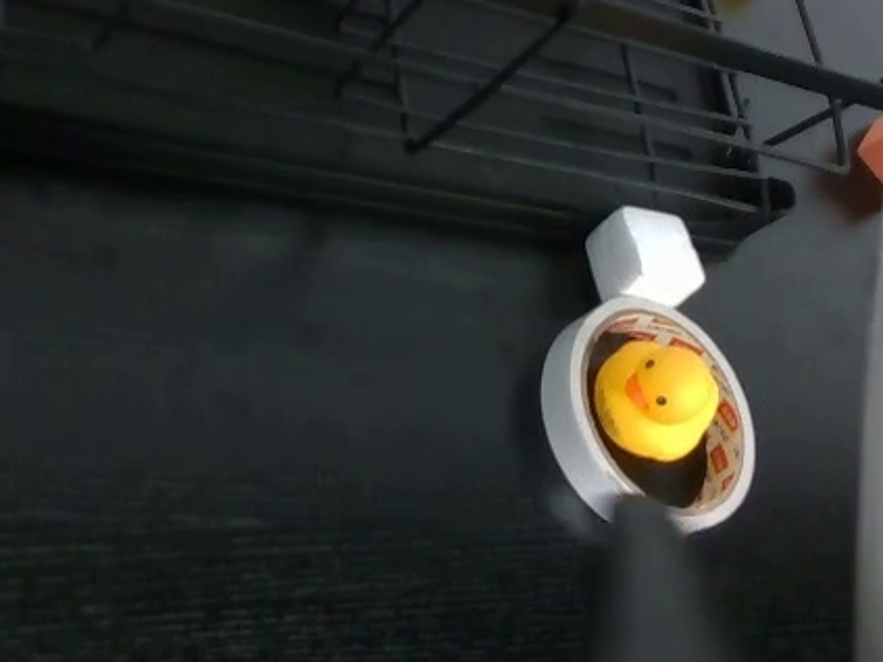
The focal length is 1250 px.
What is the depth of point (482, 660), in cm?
43.2
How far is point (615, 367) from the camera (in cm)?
50.4
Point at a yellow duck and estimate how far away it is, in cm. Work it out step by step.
Pixel: (657, 392)
Edges: (594, 385), (713, 415)
Apparent span = sqrt((713 - 594)^2 + (415 - 385)^2) = 123 px
Real span ≈ 4.9 cm
Depth = focal length * real span / apparent span = 1250 * 4.9 / 123 = 49.8 cm
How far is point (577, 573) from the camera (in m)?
0.470
